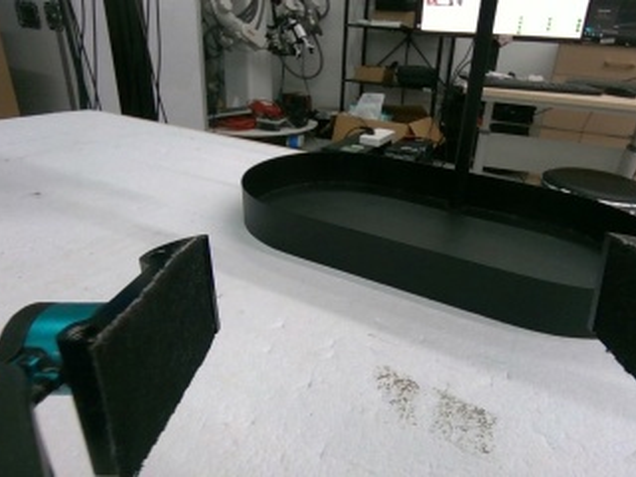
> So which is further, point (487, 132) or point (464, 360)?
Point (487, 132), I'd say.
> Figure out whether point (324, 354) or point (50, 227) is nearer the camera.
Point (324, 354), it seems.
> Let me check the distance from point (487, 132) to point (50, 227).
Around 174.9cm.
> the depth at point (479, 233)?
32.0cm.
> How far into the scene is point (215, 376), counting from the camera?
Maybe 18.3cm.
